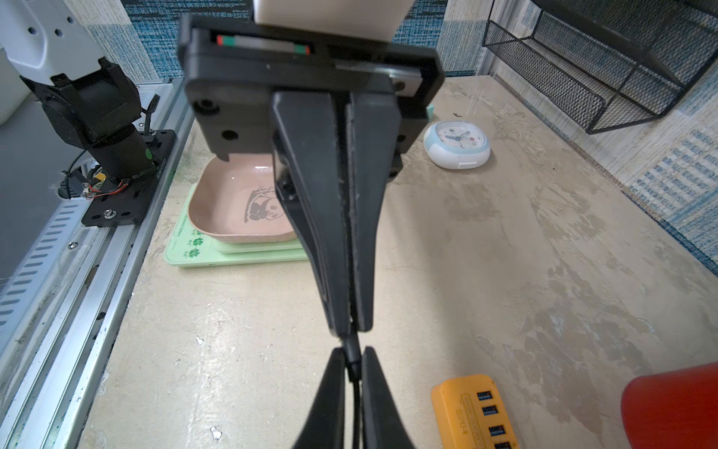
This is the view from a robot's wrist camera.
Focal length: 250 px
the small teal clock near (454, 141) how wide
Measure in mm.
104mm
which of the small teal clock near (454, 141) and the orange power strip near (472, 418) does the camera see from farther away
the small teal clock
